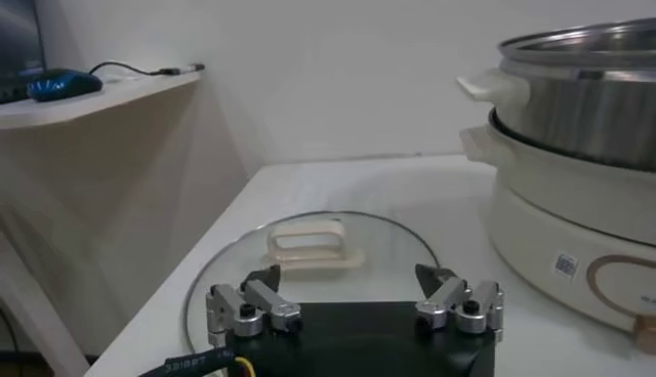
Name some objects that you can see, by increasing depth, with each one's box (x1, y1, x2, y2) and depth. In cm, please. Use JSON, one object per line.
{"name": "stainless steel steamer pot", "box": [458, 18, 656, 172], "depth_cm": 22.5}
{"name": "white electric cooker", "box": [461, 125, 656, 352], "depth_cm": 26.4}
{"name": "glass pot lid", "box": [183, 211, 438, 352], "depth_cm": 36.1}
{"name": "glass pot lid", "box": [499, 18, 656, 69], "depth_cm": 37.7}
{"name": "blue computer mouse", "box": [28, 69, 102, 101], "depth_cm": 44.6}

